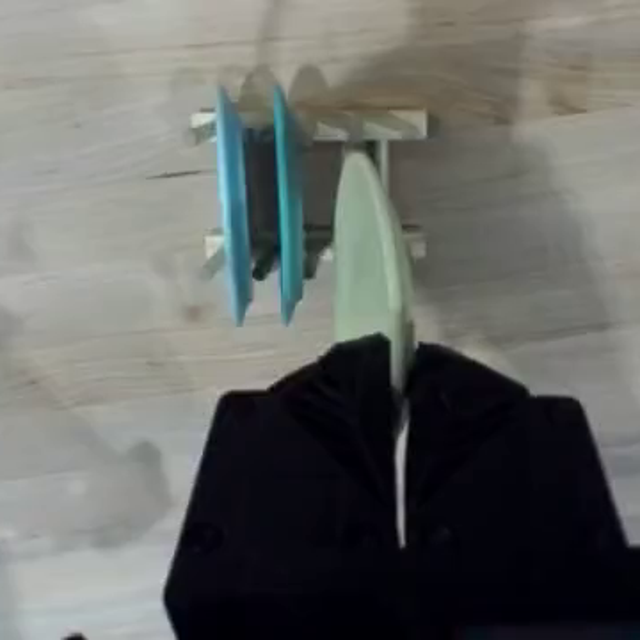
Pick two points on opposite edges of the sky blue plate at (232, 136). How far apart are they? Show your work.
Real size ≈ 9.9 cm
Opposite edges: (227, 96), (241, 323)
Apparent size = √((241 − 227)² + (323 − 96)²) = 227 px
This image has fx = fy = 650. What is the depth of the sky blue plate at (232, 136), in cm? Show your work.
Distance from the camera = focal length × real size ÷ apparent size = 650 × 9.9 ÷ 227 = 28.3 cm
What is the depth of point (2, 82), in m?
0.350
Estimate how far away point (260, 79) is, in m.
0.355
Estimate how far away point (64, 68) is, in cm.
34.8
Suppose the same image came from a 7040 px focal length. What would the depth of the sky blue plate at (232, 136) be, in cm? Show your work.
Distance from the camera = focal length × real size ÷ apparent size = 7040 × 9.9 ÷ 227 = 307.0 cm
